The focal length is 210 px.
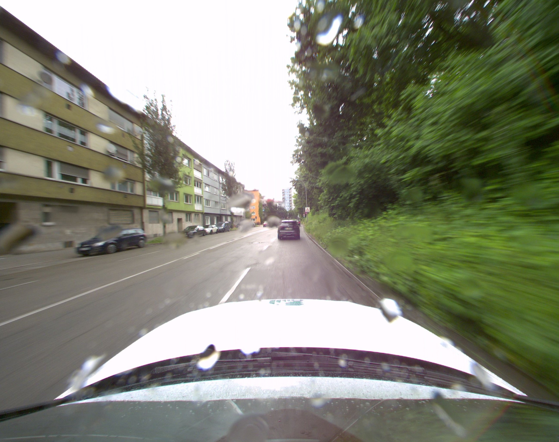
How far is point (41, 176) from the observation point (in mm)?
13005

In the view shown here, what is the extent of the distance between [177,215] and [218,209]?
16053 millimetres

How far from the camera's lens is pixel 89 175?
53.4ft

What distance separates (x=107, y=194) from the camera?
58.0 ft

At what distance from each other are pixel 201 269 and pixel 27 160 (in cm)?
1466

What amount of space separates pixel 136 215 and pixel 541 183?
26.6 meters

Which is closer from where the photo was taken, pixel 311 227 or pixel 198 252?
pixel 198 252

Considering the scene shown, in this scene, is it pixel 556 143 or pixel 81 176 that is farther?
pixel 81 176

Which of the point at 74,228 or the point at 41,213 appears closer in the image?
the point at 41,213

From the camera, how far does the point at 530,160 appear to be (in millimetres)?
4576

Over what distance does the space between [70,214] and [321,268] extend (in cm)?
2136

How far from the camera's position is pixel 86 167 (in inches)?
631

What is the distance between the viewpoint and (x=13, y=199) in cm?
1186

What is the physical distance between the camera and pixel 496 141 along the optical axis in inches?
171

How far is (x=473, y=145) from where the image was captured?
466cm

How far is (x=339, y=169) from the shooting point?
1116 centimetres

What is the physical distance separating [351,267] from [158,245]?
611 inches

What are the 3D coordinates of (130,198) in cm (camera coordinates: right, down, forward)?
(-1483, -199, 2023)

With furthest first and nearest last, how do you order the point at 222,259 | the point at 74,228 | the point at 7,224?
the point at 74,228 → the point at 7,224 → the point at 222,259

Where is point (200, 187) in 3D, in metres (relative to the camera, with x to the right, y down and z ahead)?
(-14.94, -5.71, 37.60)

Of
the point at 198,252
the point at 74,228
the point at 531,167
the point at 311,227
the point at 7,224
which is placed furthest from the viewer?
the point at 311,227

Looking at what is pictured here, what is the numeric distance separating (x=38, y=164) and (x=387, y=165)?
65.5 feet

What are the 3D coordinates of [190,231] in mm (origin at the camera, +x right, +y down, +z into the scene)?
(-10537, 1359, 23698)
